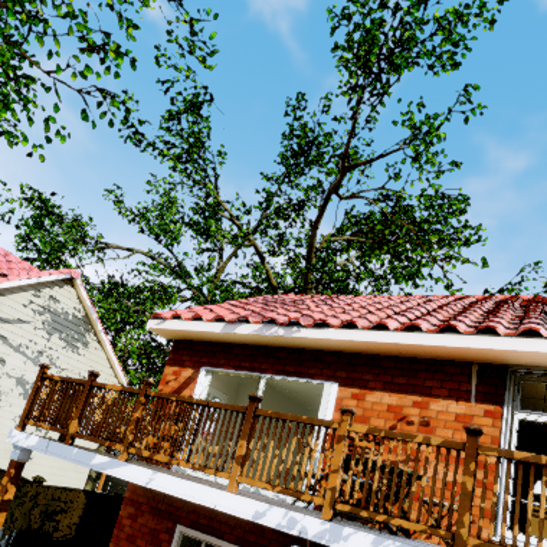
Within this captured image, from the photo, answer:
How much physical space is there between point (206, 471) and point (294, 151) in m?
27.1

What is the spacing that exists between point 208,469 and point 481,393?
4.29 m

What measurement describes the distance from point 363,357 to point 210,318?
3103 mm

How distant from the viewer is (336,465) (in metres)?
4.30

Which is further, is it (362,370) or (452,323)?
(362,370)

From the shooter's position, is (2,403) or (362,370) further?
(2,403)

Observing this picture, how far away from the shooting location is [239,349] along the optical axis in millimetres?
9143

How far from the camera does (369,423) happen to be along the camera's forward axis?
23.9ft

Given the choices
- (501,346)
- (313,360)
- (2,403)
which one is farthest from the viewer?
(2,403)

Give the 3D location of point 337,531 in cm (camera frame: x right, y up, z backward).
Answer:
(58, -237, -393)

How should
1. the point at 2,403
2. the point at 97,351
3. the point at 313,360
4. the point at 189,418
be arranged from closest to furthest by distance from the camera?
1. the point at 189,418
2. the point at 313,360
3. the point at 2,403
4. the point at 97,351

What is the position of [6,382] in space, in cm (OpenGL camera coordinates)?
(-897, -368, -1447)

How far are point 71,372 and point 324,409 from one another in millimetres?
12507

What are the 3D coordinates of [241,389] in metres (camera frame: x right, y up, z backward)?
(-0.89, -3.19, -12.05)

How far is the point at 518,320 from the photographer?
25.6 ft

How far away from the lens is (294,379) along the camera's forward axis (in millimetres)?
8228

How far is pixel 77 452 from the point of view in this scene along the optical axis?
5751mm

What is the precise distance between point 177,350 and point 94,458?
4338 millimetres

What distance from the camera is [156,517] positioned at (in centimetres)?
803

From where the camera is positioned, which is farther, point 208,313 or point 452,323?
point 208,313

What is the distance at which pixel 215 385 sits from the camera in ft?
36.7

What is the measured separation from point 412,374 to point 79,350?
45.2ft

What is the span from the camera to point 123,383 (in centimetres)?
1855
